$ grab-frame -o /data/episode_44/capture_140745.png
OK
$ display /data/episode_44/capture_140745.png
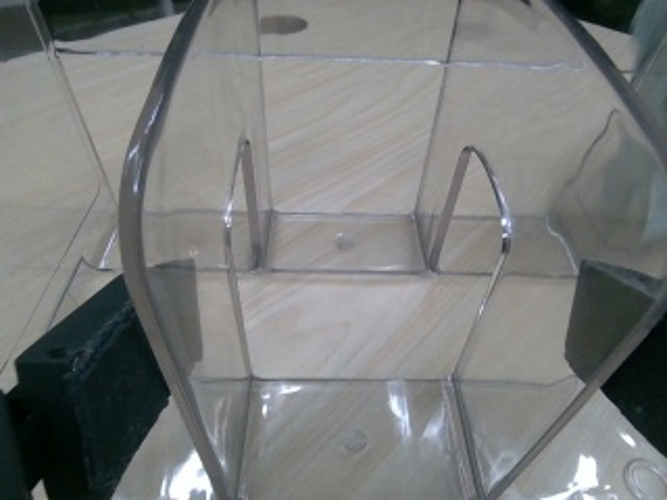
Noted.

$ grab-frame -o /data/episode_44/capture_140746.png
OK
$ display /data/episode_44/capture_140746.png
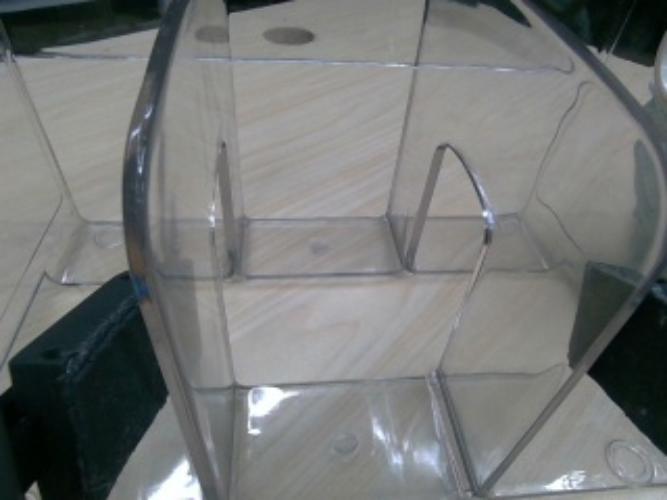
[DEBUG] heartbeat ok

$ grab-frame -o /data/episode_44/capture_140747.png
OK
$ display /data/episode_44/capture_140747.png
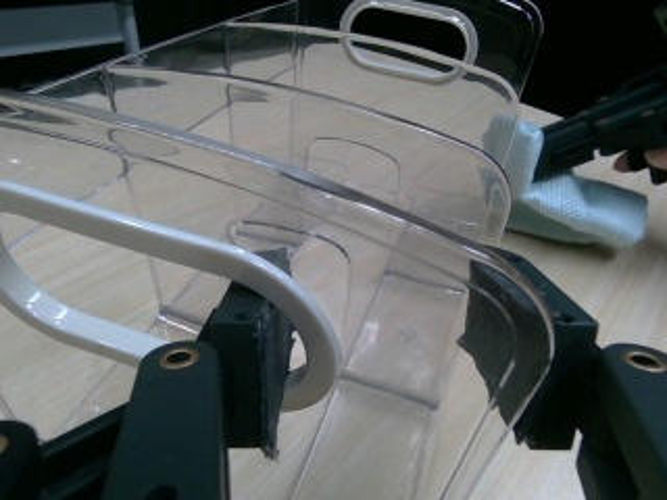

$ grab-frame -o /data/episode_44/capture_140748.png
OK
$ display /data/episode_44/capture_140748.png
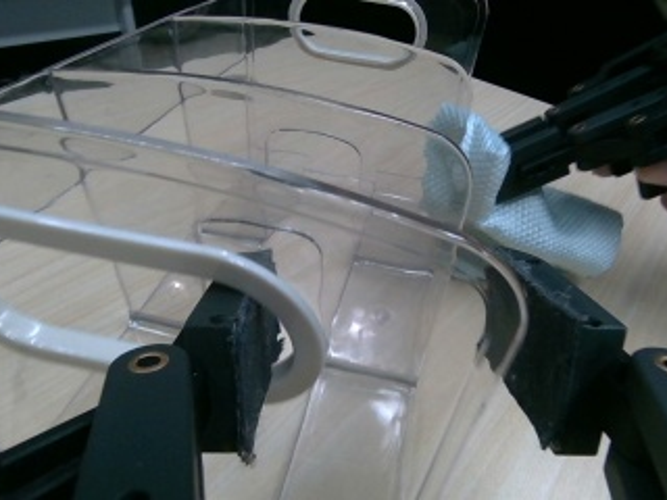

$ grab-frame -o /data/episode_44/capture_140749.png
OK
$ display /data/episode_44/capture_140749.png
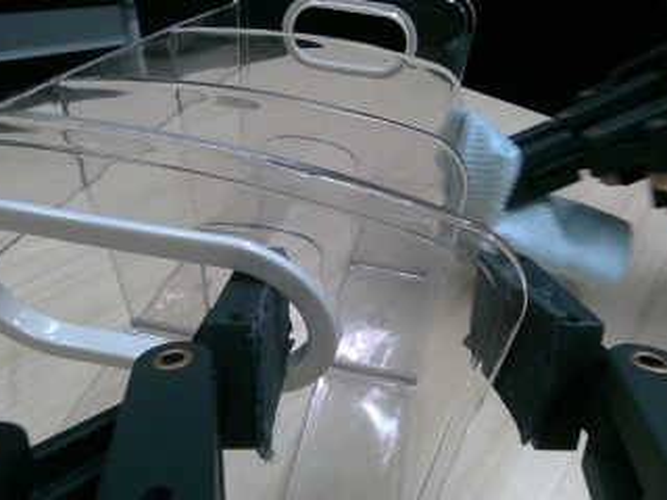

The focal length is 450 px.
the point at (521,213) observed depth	8.1 in
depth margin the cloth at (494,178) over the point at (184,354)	4.7 in
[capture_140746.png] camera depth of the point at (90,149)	11.2 in
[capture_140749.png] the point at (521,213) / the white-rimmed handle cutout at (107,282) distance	8.8 in
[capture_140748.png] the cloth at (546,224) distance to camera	8.5 in
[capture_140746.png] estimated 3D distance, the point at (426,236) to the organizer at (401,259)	0.9 in
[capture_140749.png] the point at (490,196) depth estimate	7.7 in
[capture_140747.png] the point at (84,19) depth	68.5 in
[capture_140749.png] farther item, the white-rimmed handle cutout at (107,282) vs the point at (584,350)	the white-rimmed handle cutout at (107,282)
